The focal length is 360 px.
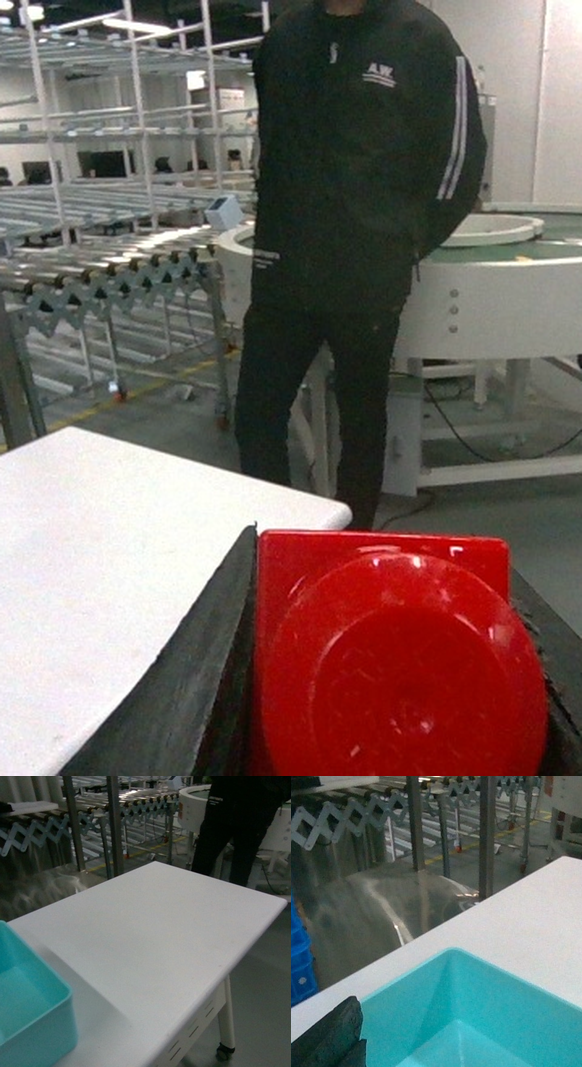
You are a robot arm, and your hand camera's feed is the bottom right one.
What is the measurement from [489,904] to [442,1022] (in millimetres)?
344

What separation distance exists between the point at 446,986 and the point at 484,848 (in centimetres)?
85.9

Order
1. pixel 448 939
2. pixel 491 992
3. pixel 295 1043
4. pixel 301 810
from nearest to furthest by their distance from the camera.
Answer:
pixel 295 1043 → pixel 491 992 → pixel 448 939 → pixel 301 810

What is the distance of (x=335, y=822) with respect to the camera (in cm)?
154.0

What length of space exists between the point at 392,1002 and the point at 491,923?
0.337 m

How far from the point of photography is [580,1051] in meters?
0.315

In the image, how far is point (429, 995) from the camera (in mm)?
395

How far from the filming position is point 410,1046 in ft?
1.306

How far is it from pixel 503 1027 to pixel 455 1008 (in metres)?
0.068

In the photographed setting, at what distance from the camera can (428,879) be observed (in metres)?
1.501

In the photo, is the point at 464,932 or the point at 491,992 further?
the point at 464,932

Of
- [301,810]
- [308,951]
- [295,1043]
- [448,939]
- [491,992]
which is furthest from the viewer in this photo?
[301,810]

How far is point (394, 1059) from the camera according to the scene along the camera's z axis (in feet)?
1.270

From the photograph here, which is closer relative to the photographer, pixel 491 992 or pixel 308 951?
pixel 491 992

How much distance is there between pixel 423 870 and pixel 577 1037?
1309mm

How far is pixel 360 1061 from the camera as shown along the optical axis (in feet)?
0.339

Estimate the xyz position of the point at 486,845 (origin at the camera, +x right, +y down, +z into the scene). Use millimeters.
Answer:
(164, -251, 1186)

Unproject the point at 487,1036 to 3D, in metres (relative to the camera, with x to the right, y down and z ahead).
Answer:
(0.058, 0.132, 0.411)

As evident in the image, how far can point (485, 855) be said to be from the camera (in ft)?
3.979

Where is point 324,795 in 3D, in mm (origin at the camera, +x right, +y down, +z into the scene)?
(-449, -513, 1532)

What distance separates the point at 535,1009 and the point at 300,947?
13.31 inches

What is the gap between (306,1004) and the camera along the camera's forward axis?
1.633ft
